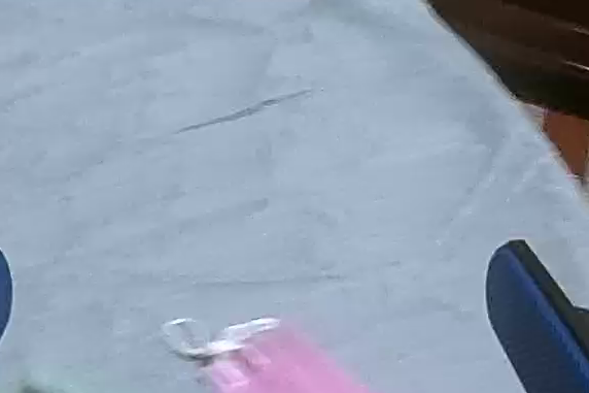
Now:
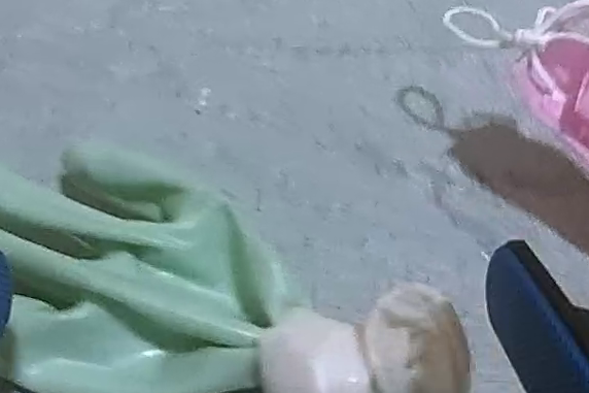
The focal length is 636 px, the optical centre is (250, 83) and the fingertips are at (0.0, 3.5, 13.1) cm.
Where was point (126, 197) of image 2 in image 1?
out of view
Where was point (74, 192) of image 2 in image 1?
out of view
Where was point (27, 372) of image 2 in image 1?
out of view
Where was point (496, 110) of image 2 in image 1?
[349, 333]
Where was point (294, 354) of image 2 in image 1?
out of view
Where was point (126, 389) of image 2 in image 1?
out of view
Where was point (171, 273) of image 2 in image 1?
out of view
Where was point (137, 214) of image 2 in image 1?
out of view
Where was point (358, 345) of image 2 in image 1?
out of view
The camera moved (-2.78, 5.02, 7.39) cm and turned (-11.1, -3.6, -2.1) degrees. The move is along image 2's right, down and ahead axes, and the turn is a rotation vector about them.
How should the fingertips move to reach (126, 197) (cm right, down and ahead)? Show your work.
Match in image 1: out of view, so can't triangulate
Estimated depth ≈ 16.4 cm
Right of the camera = (x - centre x) · depth / focal length = (126 - 250) · 16.4 / 636 = -3.2 cm
Down from the camera = (y - centre y) · depth / focal length = (197 - 83) · 16.4 / 636 = 2.9 cm
Offset = (right, down, depth) - fingertips = (-3.2, 2.9, 16.4) - (0.0, 3.5, 13.1) = (-3.2, -0.6, 3.3) cm
Would closing now pinch that exact spot? no
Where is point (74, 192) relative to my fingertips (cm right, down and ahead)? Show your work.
Match in image 1: out of view, so can't triangulate
Estimated depth ≈ 18.1 cm
Right of the camera ≈ -5.2 cm
Down from the camera ≈ 3.2 cm
Offset = (right, down, depth) - fingertips = (-5.2, 3.2, 18.1) - (0.0, 3.5, 13.1) = (-5.2, -0.3, 5.0) cm
Would closing now pinch that exact spot? no
